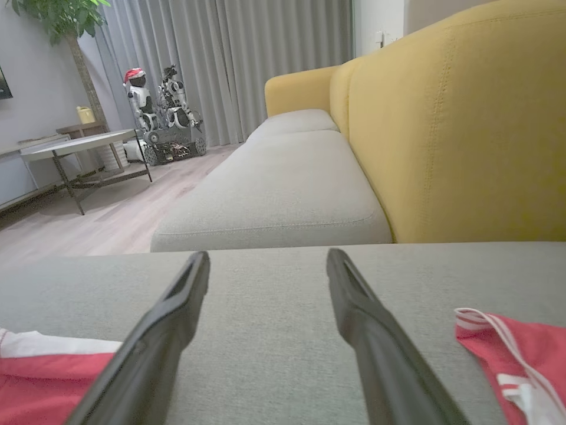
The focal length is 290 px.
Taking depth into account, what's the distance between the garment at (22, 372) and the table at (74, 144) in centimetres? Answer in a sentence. The distance from the garment at (22, 372) to the table at (74, 144) is 213cm.
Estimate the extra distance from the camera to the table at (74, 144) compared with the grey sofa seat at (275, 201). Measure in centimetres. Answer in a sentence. Relative to the grey sofa seat at (275, 201), the table at (74, 144) is further back by 118cm.
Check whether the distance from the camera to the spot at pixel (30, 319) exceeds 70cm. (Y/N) N.
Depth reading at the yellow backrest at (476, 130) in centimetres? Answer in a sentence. The depth of the yellow backrest at (476, 130) is 46cm.
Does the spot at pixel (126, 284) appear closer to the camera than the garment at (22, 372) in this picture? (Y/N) N.
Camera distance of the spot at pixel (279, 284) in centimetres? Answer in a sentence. The range from the camera to the spot at pixel (279, 284) is 35cm.
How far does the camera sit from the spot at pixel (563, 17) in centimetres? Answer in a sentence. The spot at pixel (563, 17) sits 41cm from the camera.
